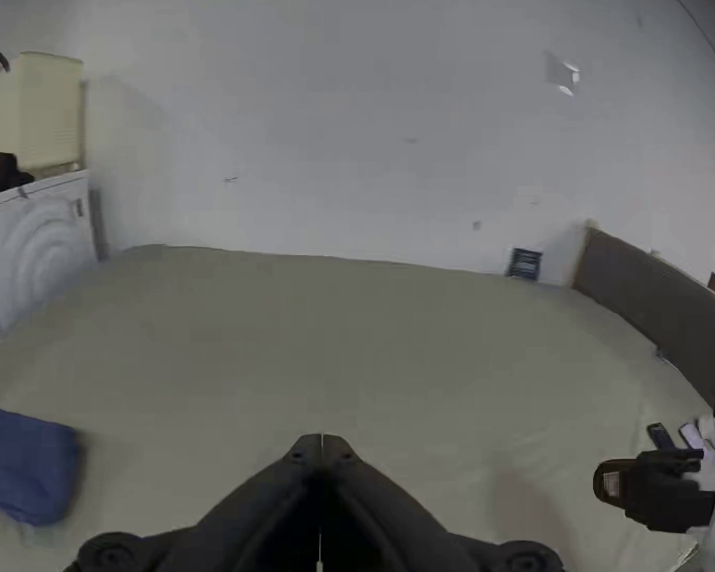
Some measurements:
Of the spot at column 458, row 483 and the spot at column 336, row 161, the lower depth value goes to the spot at column 458, row 483.
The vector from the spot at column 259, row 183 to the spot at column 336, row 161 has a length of 293 mm.
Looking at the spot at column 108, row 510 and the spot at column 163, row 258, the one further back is the spot at column 163, row 258.
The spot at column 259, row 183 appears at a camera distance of 1027 mm.
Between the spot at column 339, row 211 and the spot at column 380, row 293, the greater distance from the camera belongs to the spot at column 339, row 211.
